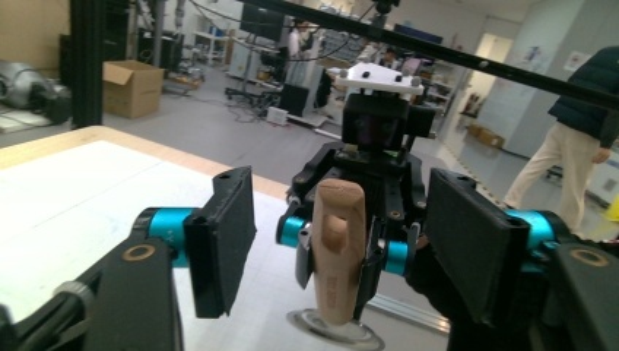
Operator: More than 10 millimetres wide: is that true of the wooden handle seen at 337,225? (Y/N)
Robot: Y
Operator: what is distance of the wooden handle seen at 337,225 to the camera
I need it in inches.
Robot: Estimated at 4.6 inches.
